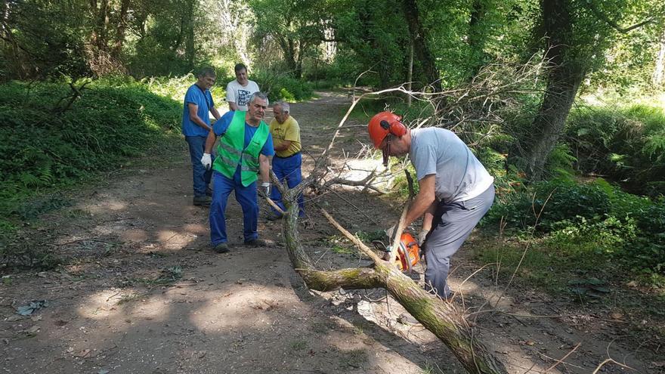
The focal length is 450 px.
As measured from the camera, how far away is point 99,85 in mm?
14695

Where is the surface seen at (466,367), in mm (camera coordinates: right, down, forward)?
(882, 1188, 2928)

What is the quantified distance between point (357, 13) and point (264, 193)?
40.3ft

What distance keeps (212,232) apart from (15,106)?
23.4 ft

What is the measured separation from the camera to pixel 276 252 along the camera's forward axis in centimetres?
552

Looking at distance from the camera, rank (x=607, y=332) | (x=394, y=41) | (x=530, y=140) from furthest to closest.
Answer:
(x=394, y=41) > (x=530, y=140) > (x=607, y=332)

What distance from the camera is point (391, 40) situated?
1448 cm

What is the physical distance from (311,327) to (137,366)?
4.43ft

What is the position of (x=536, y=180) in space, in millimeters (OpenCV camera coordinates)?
(3918, -116, 8531)

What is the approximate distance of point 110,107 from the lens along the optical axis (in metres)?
11.5

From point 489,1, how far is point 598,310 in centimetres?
907

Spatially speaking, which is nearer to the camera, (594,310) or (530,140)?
(594,310)

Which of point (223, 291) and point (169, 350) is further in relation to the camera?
point (223, 291)

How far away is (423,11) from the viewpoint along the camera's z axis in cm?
1125

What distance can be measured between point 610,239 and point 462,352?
3.61 m

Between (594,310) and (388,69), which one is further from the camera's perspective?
(388,69)

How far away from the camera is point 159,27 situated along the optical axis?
22844mm

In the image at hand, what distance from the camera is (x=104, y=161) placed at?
8.96 m

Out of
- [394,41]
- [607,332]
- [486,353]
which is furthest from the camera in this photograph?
[394,41]

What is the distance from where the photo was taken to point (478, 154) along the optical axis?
7.54 metres

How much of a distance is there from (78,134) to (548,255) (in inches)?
344

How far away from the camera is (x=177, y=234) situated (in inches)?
240

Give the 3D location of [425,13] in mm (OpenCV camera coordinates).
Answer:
(2346, -4386, 11281)
